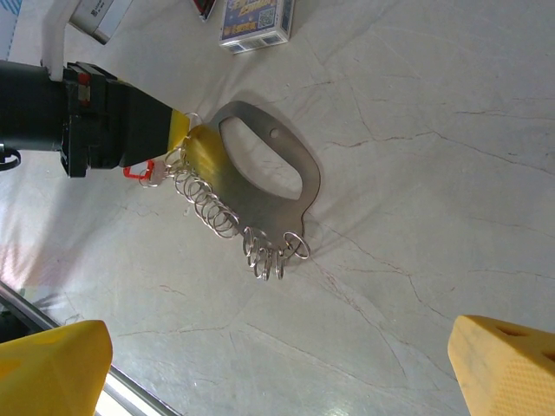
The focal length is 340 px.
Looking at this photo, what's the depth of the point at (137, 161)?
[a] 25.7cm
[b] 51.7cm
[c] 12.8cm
[a]
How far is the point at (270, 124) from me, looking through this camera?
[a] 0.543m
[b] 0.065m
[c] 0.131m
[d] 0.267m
[d]
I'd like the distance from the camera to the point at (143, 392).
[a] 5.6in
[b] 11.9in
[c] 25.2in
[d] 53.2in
[b]
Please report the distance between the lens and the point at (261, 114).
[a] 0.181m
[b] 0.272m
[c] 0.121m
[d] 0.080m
[b]
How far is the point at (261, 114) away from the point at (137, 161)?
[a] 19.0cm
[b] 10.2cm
[b]
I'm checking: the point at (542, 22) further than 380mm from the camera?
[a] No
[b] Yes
[a]
